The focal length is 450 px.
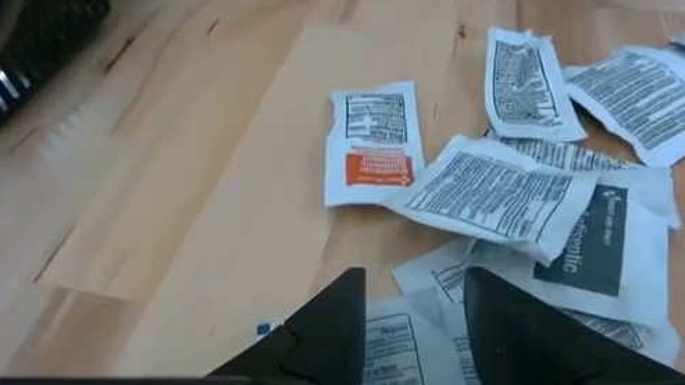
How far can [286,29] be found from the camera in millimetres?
215

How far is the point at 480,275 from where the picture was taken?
9.7 cm

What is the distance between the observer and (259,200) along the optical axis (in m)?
0.148

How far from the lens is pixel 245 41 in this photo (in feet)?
0.697

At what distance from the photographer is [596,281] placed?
10.6cm

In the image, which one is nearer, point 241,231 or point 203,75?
point 241,231

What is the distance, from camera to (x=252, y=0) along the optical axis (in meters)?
0.237

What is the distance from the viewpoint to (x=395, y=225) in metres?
0.135

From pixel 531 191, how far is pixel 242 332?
0.290 ft

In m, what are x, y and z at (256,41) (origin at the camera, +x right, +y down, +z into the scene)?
(-0.039, -0.069, 0.212)

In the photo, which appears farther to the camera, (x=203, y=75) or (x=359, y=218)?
(x=203, y=75)

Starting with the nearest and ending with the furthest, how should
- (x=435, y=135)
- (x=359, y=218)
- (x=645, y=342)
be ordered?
(x=645, y=342)
(x=359, y=218)
(x=435, y=135)

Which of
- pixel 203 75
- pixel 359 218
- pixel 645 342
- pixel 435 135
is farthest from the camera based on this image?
pixel 203 75

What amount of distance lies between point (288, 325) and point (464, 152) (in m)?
0.093

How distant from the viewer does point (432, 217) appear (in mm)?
119

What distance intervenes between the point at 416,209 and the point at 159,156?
0.098 metres

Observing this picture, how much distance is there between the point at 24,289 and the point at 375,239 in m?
0.104

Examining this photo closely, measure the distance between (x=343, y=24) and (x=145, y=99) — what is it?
0.093 meters

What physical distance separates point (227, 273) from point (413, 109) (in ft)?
0.288

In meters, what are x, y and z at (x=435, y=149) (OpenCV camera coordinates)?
(0.032, -0.015, 0.154)

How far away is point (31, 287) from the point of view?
13.7cm

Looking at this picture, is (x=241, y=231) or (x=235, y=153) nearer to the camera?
(x=241, y=231)

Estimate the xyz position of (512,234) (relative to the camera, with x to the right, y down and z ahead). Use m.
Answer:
(0.044, 0.011, 0.112)
